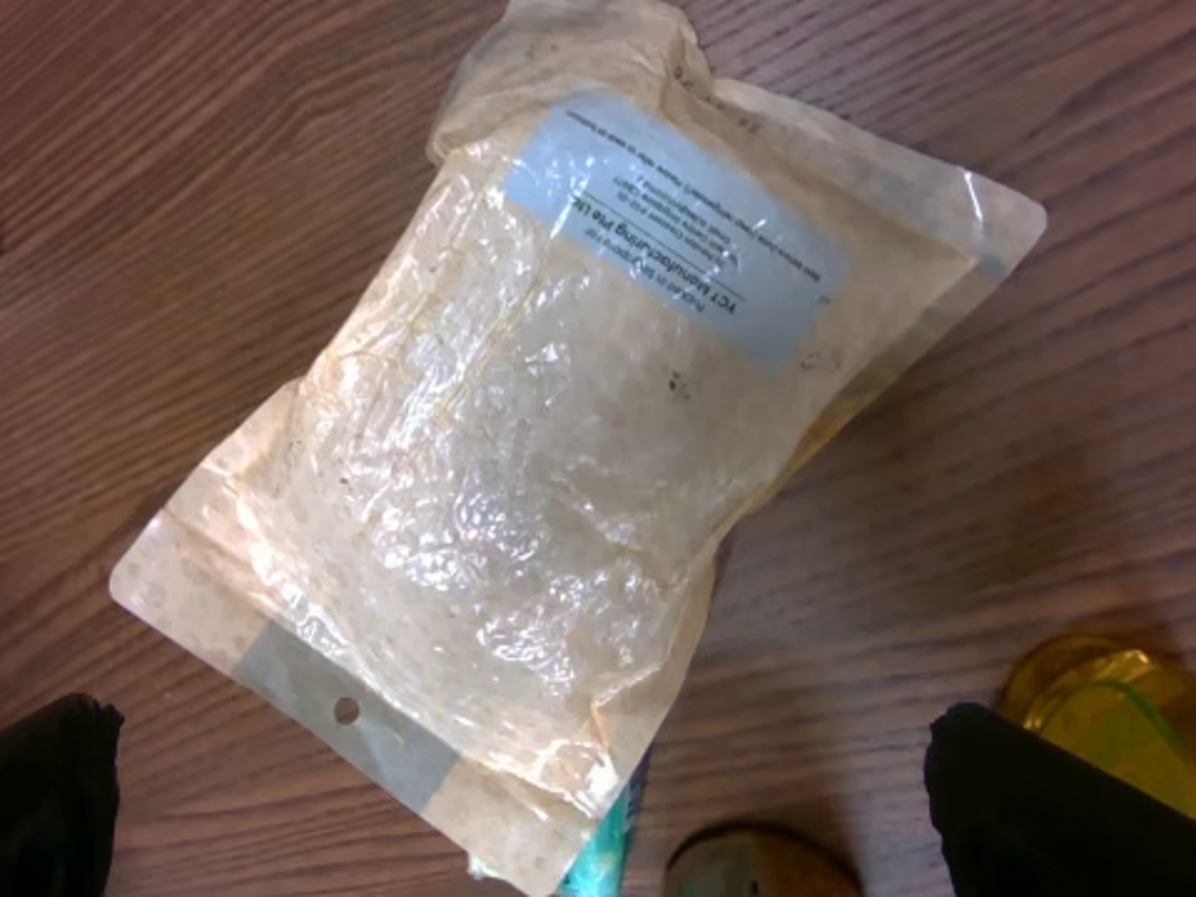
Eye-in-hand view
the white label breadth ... 3 cm.
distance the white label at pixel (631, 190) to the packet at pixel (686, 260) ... 2 cm.
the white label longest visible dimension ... 8 cm.
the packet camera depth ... 19 cm.
